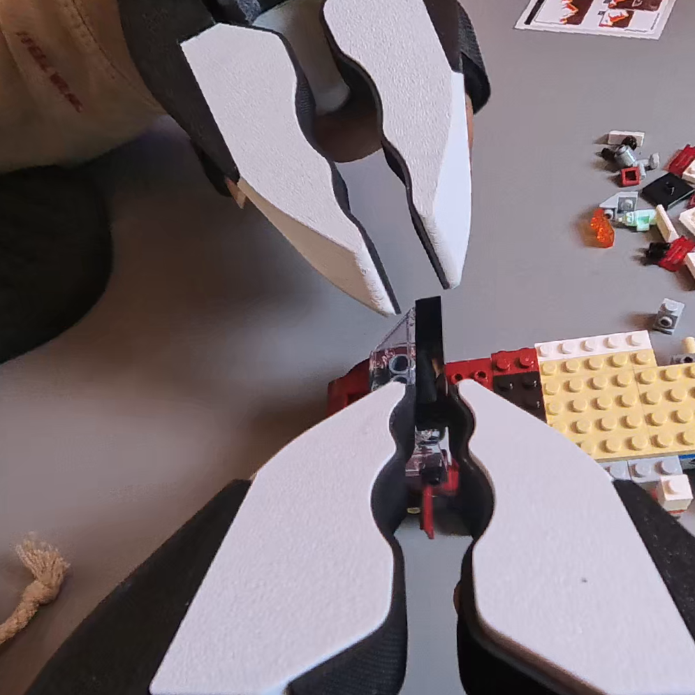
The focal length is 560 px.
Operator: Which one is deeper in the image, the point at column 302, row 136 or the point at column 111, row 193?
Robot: the point at column 111, row 193
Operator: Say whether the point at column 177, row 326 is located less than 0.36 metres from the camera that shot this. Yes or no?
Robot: yes
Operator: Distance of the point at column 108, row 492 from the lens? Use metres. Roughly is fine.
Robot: 0.24 metres
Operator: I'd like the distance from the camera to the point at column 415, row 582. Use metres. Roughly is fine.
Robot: 0.18 metres
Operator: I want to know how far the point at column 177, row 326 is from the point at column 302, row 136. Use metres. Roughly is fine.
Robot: 0.14 metres
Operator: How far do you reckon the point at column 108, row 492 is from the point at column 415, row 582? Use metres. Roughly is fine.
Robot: 0.13 metres
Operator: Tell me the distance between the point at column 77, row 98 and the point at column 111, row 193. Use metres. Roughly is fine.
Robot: 0.06 metres
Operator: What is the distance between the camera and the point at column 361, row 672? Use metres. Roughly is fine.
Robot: 0.06 metres
